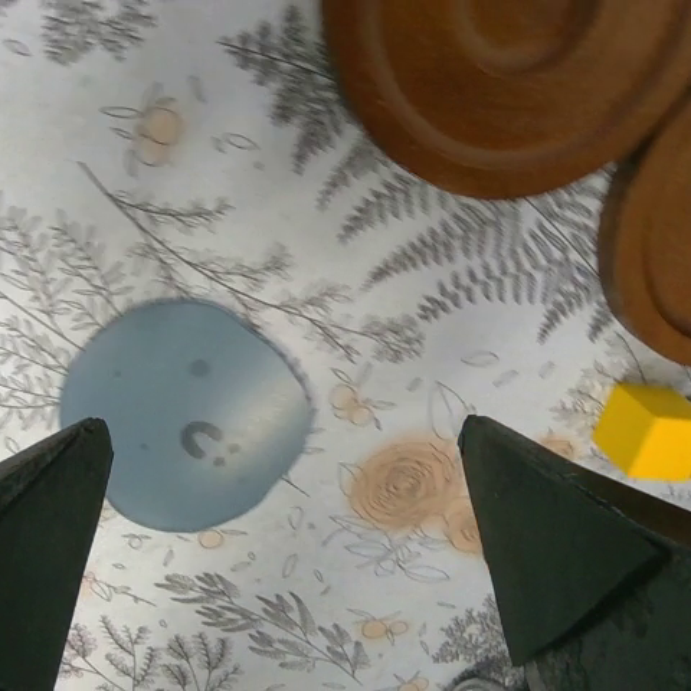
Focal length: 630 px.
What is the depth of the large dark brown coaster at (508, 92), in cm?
17.8
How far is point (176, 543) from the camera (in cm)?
23.7
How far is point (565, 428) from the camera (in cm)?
23.4
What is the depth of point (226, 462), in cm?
22.3
